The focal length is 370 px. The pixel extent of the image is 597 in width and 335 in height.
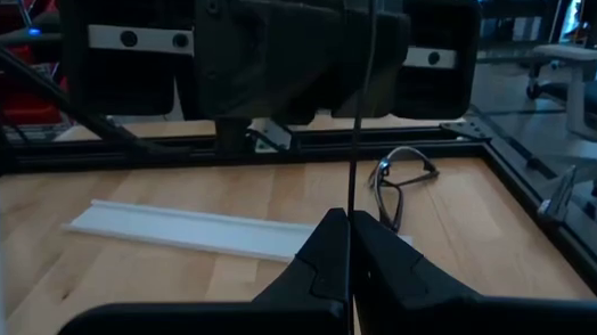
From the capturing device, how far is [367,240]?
81mm

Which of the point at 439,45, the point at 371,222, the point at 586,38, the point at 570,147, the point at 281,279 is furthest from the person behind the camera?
the point at 586,38

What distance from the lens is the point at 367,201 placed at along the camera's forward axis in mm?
462

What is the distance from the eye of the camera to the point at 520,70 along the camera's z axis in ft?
11.078

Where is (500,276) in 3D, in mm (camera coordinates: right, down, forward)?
(191, 103, 342)

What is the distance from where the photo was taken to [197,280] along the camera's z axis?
36.5 centimetres

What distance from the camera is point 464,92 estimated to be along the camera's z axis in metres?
0.194

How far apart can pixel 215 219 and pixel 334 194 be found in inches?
5.96

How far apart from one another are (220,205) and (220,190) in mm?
35

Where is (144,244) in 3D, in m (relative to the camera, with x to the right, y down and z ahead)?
(-0.172, 0.086, 0.416)

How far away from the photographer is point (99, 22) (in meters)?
0.151

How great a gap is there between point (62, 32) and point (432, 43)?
169 millimetres

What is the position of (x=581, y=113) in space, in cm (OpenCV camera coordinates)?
(116.5, -22.2, 147.1)

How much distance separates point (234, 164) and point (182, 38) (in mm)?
406

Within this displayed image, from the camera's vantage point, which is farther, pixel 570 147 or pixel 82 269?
pixel 570 147

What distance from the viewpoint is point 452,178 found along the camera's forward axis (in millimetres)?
496

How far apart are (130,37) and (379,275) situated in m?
0.142

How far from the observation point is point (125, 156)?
56.8cm

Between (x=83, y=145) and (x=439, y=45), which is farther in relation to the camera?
(x=83, y=145)

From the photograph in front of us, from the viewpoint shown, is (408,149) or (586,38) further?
(586,38)

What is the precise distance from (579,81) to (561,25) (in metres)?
2.014

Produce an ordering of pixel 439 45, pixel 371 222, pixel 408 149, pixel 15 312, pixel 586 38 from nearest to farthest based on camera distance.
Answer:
pixel 371 222 → pixel 439 45 → pixel 15 312 → pixel 408 149 → pixel 586 38

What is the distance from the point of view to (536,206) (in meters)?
0.402
